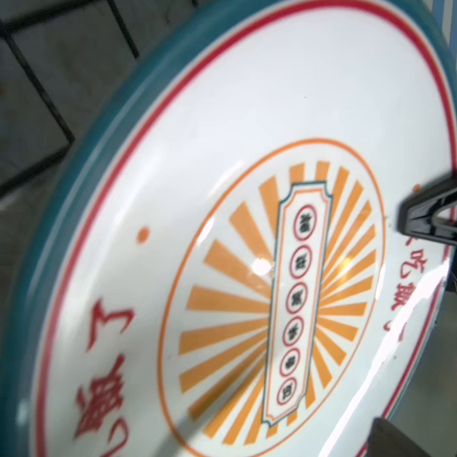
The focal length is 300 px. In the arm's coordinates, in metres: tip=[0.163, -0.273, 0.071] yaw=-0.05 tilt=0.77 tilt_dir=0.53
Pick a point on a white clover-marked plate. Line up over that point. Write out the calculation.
White clover-marked plate: at (225, 299)
Spot straight below the gripper: (195, 406)
Error right in the picture ~ 0.006 m
Error up in the picture ~ 0.036 m
Picture right, in the arm's axes = (cos(yaw), sin(yaw)) = (cos(-0.05), sin(-0.05)) = (0.999, -0.050)
Picture up, in the arm's axes = (-sin(yaw), cos(yaw)) = (0.050, 0.999)
Move = error right * picture right + error up * picture up = 0.006 * (0.999, -0.050) + 0.036 * (0.050, 0.999) = (0.008, 0.036) m
New position = tip + move = (0.163, -0.273) + (0.008, 0.036) = (0.171, -0.237) m
Length of the move = sqrt(0.008**2 + 0.036**2) = 0.037 m
Lined up to begin with (within 0.02 m)? 0.037 >= 0.02, so no
